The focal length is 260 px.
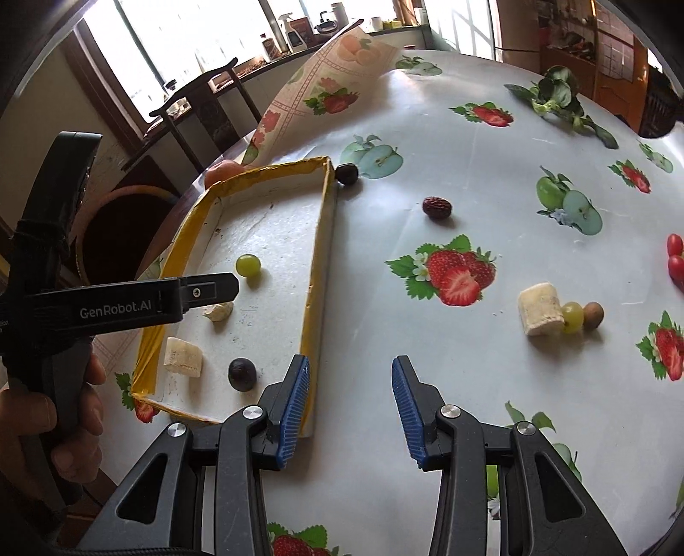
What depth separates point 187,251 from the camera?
0.927 feet

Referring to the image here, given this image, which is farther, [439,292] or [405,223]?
[405,223]

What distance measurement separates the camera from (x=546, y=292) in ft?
0.49

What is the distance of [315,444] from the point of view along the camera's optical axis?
0.549 ft

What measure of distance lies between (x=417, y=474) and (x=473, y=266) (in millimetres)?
170

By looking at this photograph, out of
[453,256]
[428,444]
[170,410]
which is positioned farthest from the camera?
[453,256]

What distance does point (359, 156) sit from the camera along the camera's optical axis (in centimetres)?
31.6

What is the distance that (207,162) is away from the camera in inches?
39.96

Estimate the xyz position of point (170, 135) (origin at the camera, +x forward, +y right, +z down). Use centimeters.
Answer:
(82.8, -80.8, -72.6)

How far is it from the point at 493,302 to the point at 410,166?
190 millimetres

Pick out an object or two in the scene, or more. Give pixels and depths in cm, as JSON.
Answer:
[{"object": "green grape", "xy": [248, 265], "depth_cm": 25.4}, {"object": "pale chunk", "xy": [541, 314], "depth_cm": 14.5}, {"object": "dark grape", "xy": [242, 374], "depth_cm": 18.8}, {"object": "red date", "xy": [437, 208], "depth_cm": 23.2}, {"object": "yellow-rimmed white tray", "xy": [319, 274], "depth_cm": 21.0}, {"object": "dark fruit", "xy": [346, 173], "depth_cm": 28.9}]

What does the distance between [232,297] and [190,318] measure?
0.498 feet

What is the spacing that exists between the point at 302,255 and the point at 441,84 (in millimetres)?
372

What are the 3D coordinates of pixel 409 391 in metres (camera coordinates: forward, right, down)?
(0.090, 0.022, 0.035)

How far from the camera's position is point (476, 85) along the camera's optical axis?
0.29 meters

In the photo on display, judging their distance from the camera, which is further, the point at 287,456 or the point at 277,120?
the point at 277,120

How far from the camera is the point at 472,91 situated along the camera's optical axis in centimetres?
29.2

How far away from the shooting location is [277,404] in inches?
3.21
